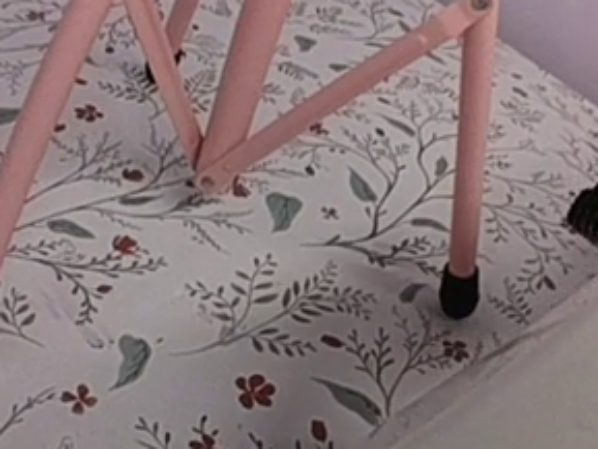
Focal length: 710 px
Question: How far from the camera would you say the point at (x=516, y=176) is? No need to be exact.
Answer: 48 centimeters

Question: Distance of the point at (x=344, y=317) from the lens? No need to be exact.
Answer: 32 centimeters

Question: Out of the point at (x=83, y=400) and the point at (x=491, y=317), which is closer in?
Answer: The point at (x=83, y=400)

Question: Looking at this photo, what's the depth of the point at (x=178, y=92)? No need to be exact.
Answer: 29 centimeters

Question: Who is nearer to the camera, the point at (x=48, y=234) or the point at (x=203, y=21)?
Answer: The point at (x=48, y=234)

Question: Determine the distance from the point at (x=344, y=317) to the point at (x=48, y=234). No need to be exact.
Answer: 14 centimeters

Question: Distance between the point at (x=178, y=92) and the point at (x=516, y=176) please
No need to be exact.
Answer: 28 centimeters

